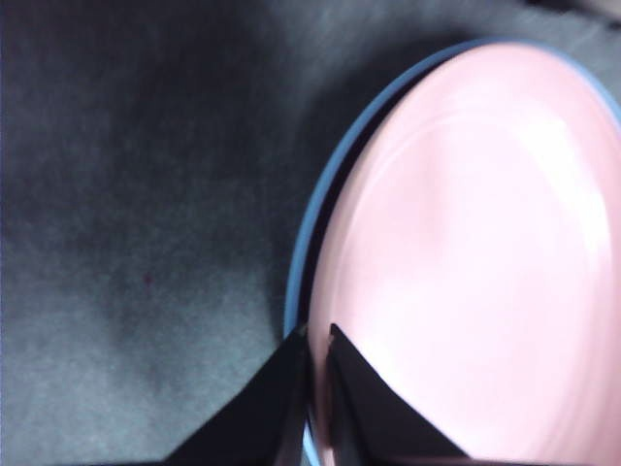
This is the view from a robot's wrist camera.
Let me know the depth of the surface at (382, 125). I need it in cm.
15.4 cm
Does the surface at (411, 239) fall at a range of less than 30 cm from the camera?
yes
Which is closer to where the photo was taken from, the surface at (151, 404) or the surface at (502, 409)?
the surface at (151, 404)
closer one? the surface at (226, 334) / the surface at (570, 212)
the surface at (226, 334)
